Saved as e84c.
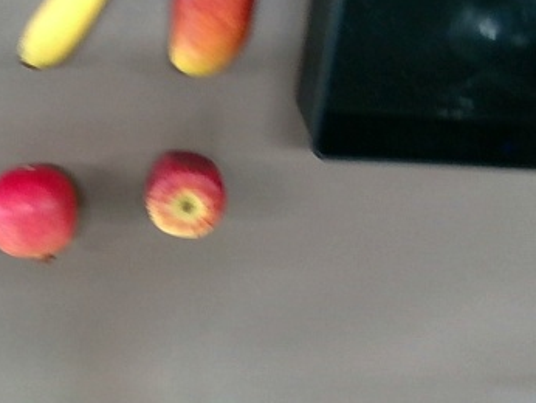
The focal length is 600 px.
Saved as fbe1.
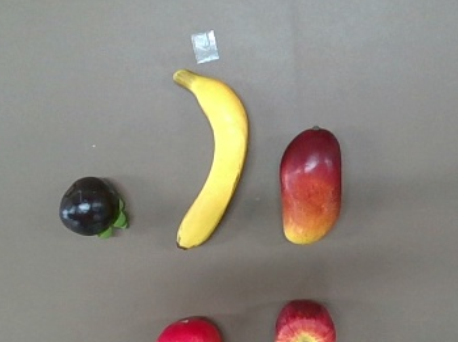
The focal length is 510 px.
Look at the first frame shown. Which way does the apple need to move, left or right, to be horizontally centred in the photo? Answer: right
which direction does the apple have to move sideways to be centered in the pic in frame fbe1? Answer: left
